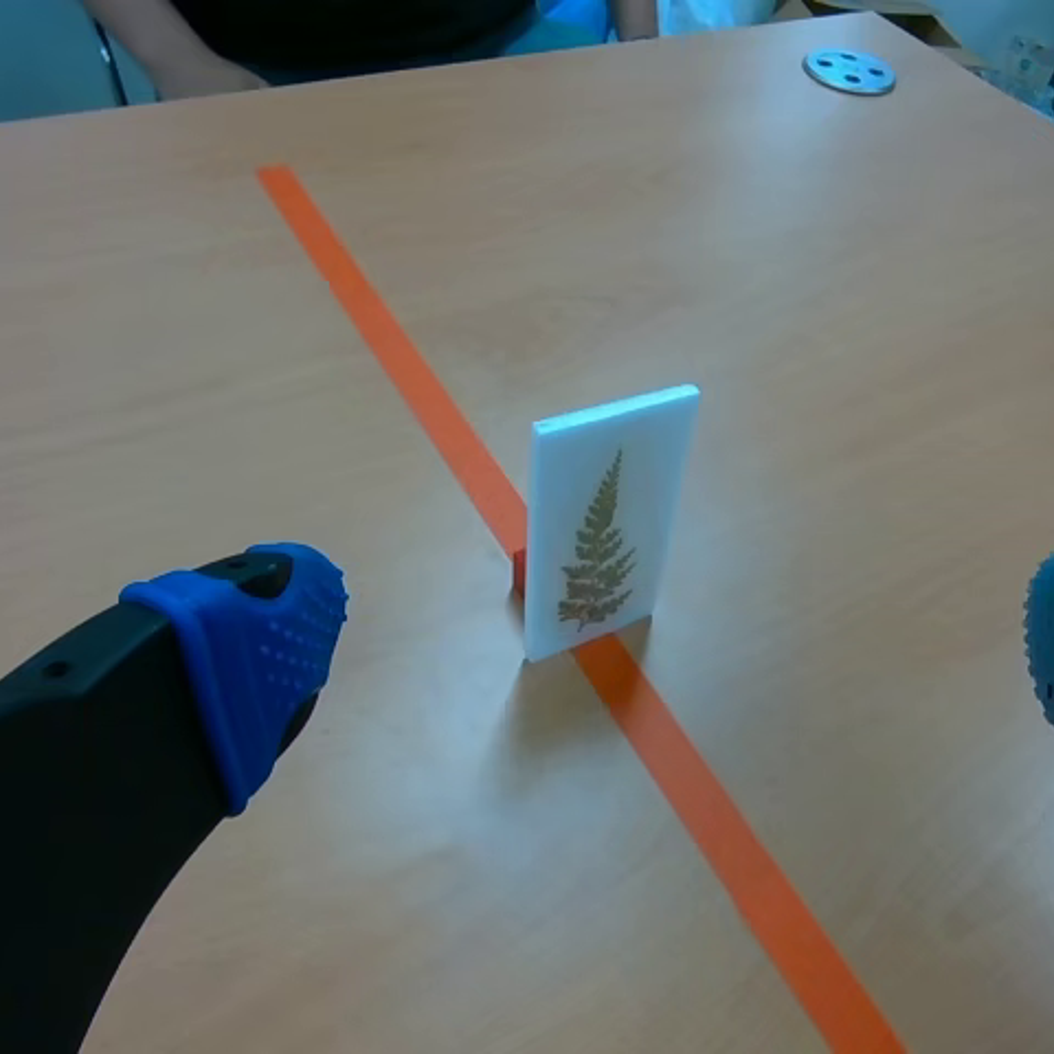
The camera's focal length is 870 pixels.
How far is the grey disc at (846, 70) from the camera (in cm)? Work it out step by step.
Actual span ≈ 6.9 cm
Opposite edges: (804, 60), (894, 82)
Span in pixels = √((894 − 804)² + (82 − 60)²) = 93 px
Depth = focal length × actual span / span in pixels = 870 × 6.9 / 93 = 64.5 cm
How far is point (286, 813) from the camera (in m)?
0.27
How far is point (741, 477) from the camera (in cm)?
38.6
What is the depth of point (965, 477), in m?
0.40
